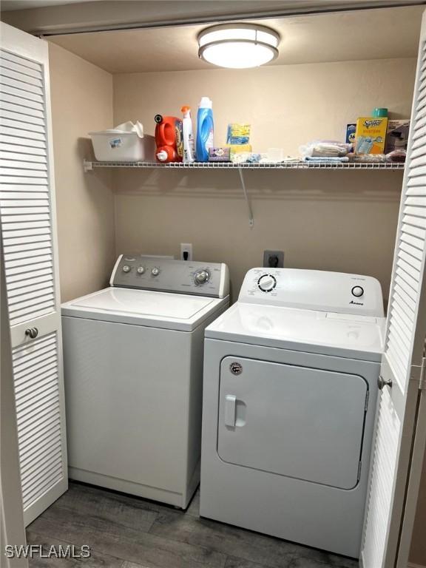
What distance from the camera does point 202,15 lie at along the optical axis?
1547mm

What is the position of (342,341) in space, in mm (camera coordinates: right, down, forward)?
(512, 226, 1676)

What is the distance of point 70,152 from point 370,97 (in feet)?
5.07

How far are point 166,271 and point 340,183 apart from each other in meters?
1.05

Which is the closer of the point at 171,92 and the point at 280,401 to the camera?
the point at 280,401

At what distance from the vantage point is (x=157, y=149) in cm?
225

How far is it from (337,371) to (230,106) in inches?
60.7

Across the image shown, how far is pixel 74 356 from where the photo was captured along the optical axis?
80.5 inches

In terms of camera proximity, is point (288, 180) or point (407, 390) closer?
point (407, 390)

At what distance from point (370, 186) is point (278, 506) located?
159 centimetres

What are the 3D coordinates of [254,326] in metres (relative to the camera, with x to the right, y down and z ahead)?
(0.18, 0.18, 1.83)

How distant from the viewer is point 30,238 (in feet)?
5.78

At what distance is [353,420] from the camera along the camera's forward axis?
1.63 metres

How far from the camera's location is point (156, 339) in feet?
6.18

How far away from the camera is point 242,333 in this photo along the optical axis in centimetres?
174

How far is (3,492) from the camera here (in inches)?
26.6

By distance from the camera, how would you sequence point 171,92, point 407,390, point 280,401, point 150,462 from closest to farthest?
1. point 407,390
2. point 280,401
3. point 150,462
4. point 171,92

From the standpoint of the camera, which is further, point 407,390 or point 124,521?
point 124,521

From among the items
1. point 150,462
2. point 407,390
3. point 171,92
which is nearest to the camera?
point 407,390

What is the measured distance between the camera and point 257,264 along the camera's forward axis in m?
2.45

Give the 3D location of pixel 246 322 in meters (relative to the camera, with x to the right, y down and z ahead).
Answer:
(0.15, 0.17, 1.89)

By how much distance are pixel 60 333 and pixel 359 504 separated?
4.84 feet

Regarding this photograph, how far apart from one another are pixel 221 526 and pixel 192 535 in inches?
5.5
